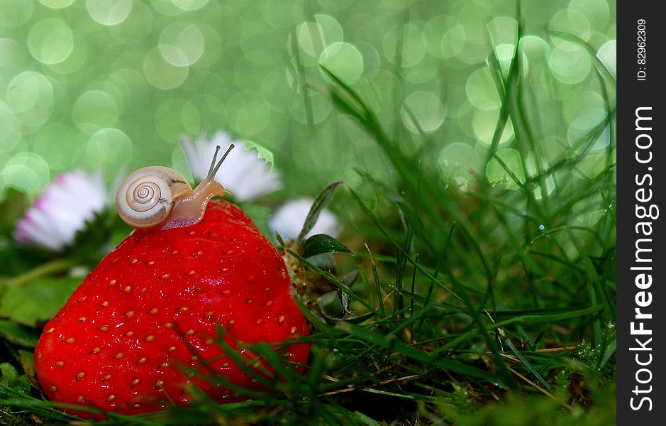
Query: Any idea how wide the snail shell is in cm? Roughly is fine. Don't use digits.
Result: One centimetre
Query: Guess how far the white daisy flower near x=235, y=168 is from the lens. (in cm) Roughly is fine. Don't use digits.
Result: Sixteen centimetres
Query: How much distance lies between the green leaf near x=318, y=209 and the red strawberry near x=169, y=313, point to point in cm? Roughly is fine. Don't use digits.
Result: Three centimetres
Query: In the real world, how long is the red strawberry in cm? Roughly is fine. Don't use digits.
Result: Four centimetres
